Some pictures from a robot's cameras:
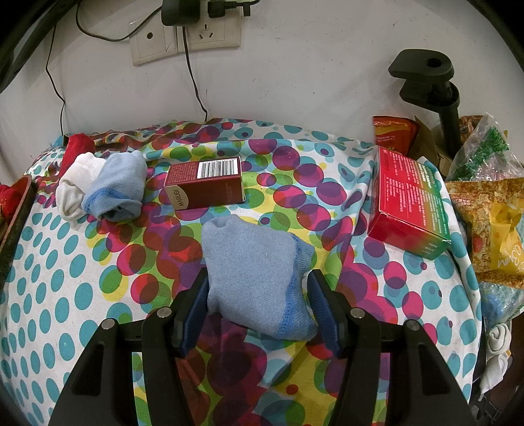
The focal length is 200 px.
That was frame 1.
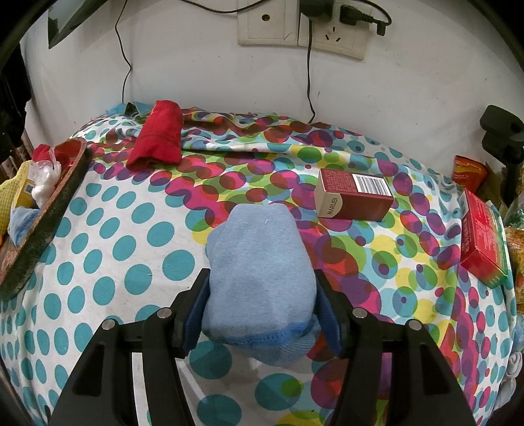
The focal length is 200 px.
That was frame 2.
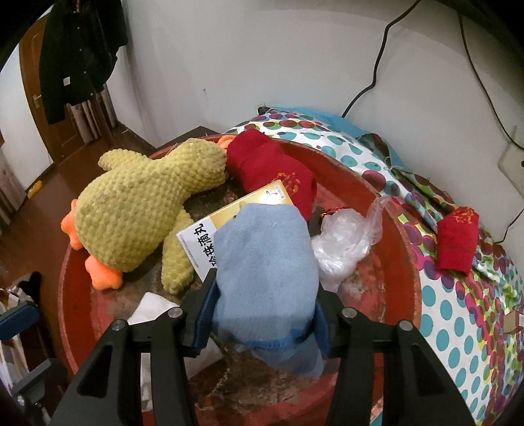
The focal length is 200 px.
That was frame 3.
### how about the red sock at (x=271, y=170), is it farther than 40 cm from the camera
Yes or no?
No.

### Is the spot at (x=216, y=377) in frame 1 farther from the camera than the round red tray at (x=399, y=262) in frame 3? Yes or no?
No.

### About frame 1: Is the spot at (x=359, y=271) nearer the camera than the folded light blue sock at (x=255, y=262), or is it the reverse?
folded light blue sock at (x=255, y=262)

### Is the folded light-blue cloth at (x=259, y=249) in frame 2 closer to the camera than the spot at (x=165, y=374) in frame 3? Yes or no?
No.

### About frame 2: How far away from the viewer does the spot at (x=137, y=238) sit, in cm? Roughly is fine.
14

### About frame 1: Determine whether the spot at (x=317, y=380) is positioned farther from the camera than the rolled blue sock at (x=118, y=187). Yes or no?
No.

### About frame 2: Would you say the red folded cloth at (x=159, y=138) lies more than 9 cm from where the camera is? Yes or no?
Yes.

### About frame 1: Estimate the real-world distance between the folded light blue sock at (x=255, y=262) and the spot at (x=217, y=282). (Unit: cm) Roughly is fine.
2

